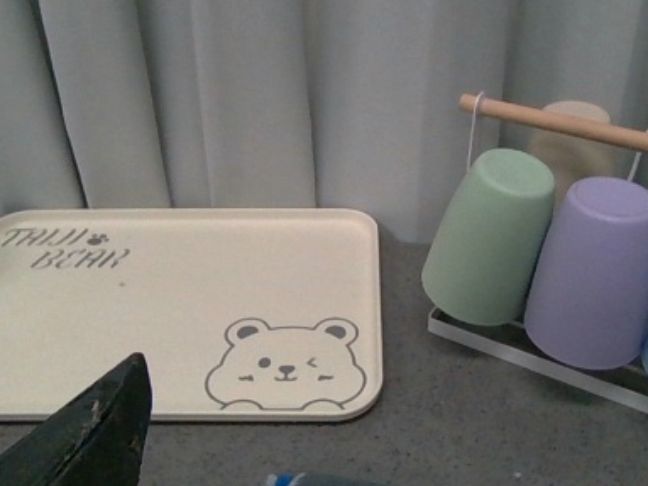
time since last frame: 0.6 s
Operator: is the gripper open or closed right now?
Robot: can't really tell, since only one dark finger-like piece is clearly visible at the lower left.
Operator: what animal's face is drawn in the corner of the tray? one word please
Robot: bear
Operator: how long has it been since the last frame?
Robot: 0.6 s
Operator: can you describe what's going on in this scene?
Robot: a cream tray with a cartoon bear and some lettering sits on a speckled grey surface in front of a pale grey curtain. to the right, upside-down cups in green, purple and beige lean on a rack with a wooden bar. a dark, worn-looking piece pokes in at the lower left, and something with a bit of blue is cut off at the bottom edge.
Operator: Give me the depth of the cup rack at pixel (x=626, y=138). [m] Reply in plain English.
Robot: The range from the camera to the cup rack at pixel (x=626, y=138) is 0.472m.
